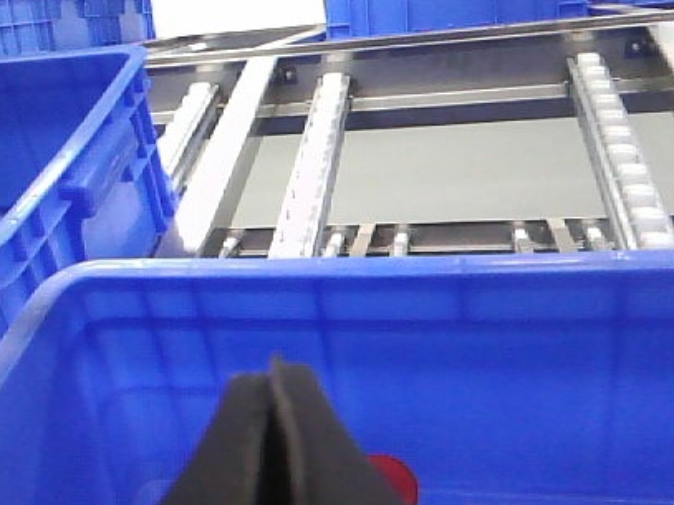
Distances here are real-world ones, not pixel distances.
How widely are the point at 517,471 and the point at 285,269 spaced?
6.85 inches

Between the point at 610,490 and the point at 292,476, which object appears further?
the point at 610,490

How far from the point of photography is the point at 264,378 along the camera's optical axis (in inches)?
4.35

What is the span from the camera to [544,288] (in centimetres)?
38.1

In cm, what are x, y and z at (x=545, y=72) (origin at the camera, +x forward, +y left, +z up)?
(97.3, -24.4, 21.3)

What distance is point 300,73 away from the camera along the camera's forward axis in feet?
3.253

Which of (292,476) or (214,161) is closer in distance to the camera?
(292,476)

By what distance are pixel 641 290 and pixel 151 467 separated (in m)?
0.289

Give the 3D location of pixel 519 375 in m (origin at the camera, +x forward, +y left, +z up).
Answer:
(0.414, -0.089, -0.060)

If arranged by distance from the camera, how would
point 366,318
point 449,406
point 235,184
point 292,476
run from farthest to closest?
1. point 235,184
2. point 449,406
3. point 366,318
4. point 292,476

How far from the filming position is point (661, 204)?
0.701 meters

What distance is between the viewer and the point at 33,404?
14.80 inches

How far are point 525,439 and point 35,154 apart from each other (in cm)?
52.3

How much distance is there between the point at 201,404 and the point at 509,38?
66.2 centimetres

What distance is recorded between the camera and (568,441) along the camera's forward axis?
438 millimetres

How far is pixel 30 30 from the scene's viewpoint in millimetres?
1415

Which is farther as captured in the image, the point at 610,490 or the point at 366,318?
the point at 610,490

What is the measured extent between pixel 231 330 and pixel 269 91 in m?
0.583

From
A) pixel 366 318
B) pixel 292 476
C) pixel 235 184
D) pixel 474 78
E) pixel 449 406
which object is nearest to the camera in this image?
pixel 292 476

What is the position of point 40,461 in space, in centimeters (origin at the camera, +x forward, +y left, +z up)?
(38.2, 14.0, -9.9)

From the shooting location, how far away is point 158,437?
0.472 metres

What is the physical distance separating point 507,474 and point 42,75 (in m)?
0.507

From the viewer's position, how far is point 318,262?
0.398m
